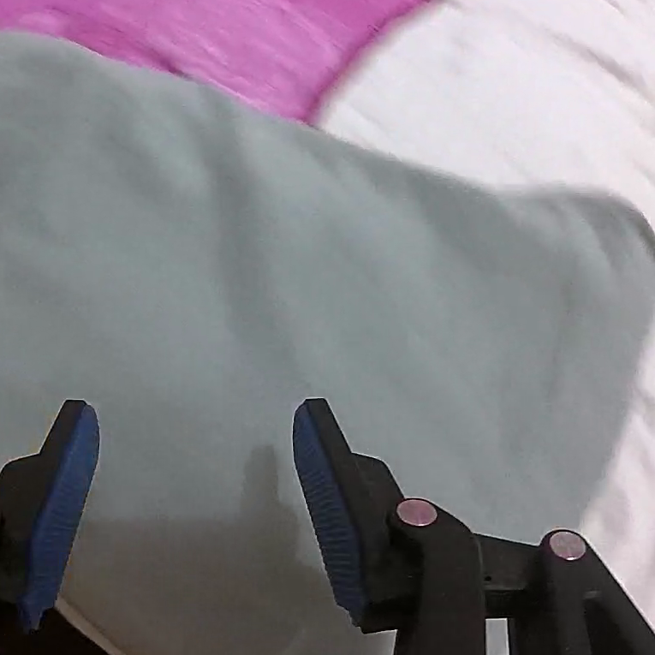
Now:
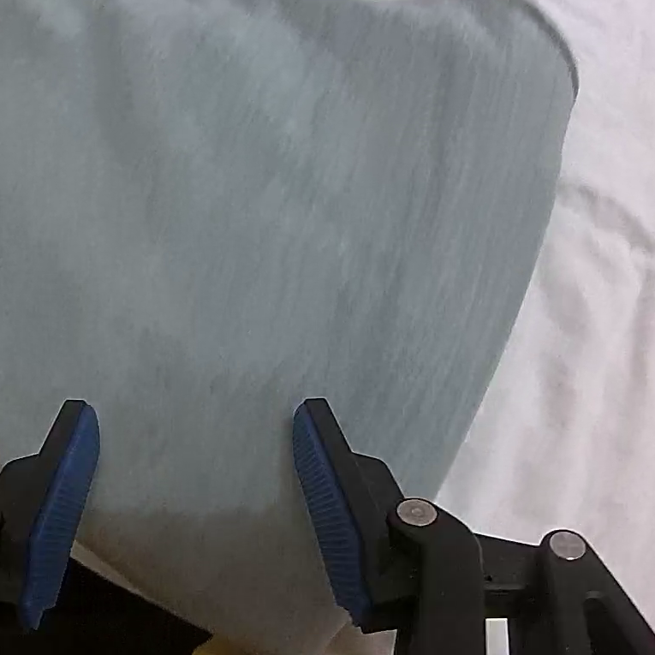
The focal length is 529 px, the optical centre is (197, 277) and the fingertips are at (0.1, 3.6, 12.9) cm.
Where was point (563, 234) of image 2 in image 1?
[624, 442]
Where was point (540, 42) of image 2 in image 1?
[645, 260]
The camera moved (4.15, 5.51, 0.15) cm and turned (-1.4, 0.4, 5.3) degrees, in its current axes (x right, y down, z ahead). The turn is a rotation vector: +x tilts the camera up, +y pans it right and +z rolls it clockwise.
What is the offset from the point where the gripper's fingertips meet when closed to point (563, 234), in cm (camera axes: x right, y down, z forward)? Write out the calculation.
Match in image 1: (624, 442)
Lens distortion: too large to triangulate
Depth ≈ 13.6 cm
Right of the camera ≈ 11.4 cm
Down from the camera ≈ -1.4 cm
Offset = (right, down, depth) - fingertips = (11.4, -1.4, 13.6) - (0.1, 3.6, 12.9) = (11.3, -5.0, 0.7) cm
Between the fingers? no
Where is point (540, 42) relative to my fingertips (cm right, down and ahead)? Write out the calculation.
Match in image 1: (645, 260)
Lens distortion: too large to triangulate
Depth ≈ 13.0 cm
Right of the camera ≈ 10.9 cm
Down from the camera ≈ -7.5 cm
Offset = (right, down, depth) - fingertips = (10.9, -7.5, 13.0) - (0.1, 3.6, 12.9) = (10.8, -11.1, 0.1) cm
Between the fingers? no
